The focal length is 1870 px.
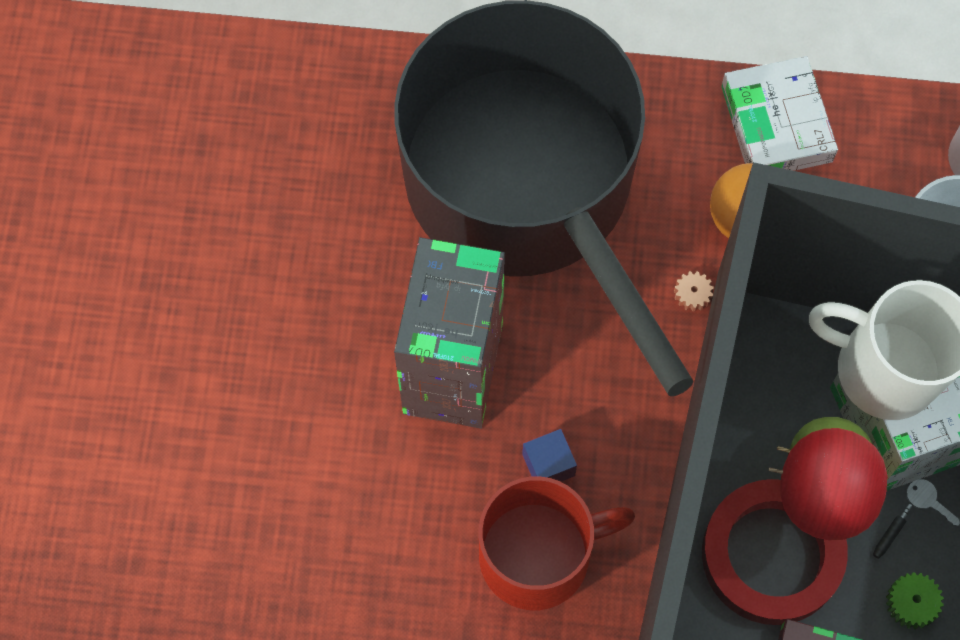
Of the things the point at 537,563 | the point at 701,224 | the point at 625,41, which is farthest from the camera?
the point at 625,41

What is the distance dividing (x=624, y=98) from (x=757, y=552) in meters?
0.387

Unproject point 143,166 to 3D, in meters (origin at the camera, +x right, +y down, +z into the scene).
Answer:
(-0.288, -0.131, 1.601)

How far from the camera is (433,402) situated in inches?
58.13

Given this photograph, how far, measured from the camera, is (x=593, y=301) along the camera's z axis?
155.7 cm

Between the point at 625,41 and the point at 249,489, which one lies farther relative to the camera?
the point at 625,41

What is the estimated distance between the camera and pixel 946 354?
4.596ft

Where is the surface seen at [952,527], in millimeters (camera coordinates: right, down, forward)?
(376, 165, 1488)

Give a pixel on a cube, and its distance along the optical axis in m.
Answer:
[550,457], 1.478 m

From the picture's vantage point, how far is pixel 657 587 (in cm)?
132.9

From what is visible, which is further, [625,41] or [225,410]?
[625,41]

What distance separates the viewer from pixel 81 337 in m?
1.548

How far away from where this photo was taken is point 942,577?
1.474m

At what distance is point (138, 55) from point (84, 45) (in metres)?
0.049

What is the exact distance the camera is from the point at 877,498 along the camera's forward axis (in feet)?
4.415

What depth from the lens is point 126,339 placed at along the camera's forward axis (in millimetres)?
1548

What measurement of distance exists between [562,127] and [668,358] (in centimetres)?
29.9

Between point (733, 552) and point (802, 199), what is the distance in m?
0.298
